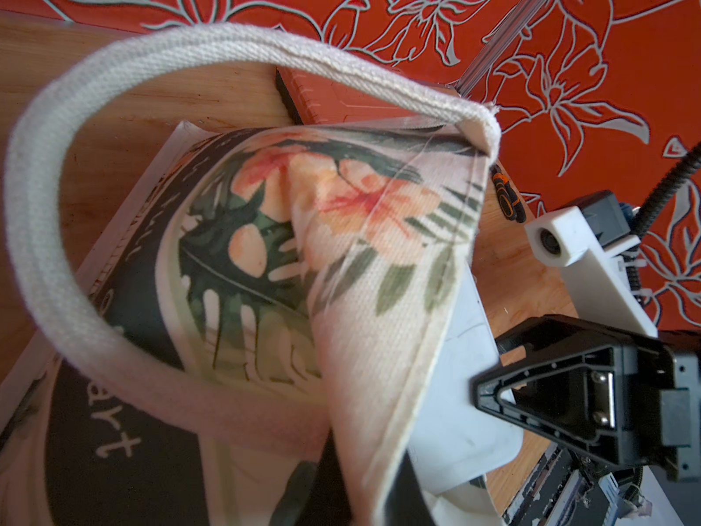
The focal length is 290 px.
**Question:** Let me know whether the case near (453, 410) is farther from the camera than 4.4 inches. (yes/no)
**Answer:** yes

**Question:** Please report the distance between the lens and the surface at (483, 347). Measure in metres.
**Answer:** 0.186 metres

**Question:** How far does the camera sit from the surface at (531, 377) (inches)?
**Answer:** 7.2 inches

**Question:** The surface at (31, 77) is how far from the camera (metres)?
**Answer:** 0.318 metres

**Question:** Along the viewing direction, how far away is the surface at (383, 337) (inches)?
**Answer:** 3.0 inches

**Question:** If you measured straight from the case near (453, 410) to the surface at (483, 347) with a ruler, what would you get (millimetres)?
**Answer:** 41 millimetres

